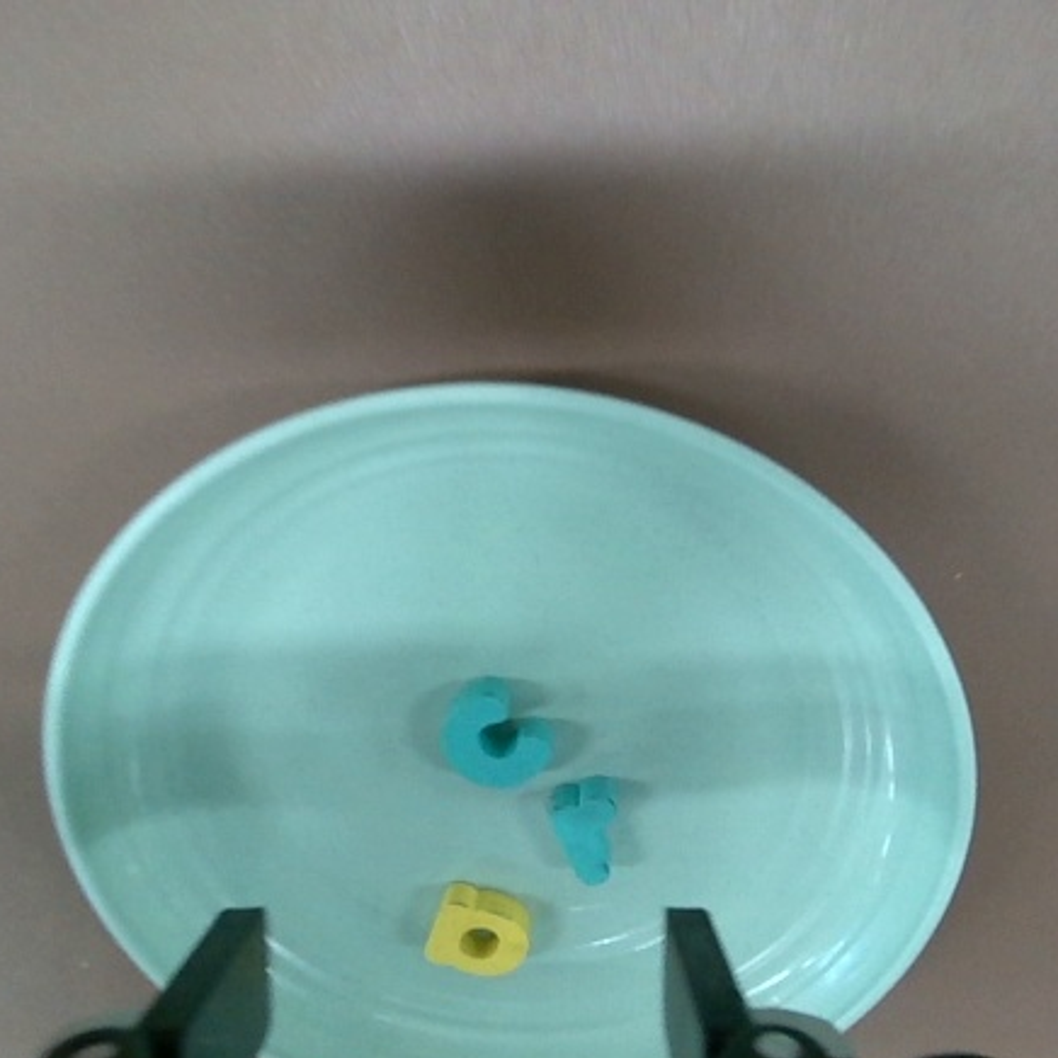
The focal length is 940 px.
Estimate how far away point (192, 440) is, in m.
0.194
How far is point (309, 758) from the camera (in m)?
0.221
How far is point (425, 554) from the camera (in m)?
0.196
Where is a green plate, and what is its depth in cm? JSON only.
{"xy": [226, 658], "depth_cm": 20.7}
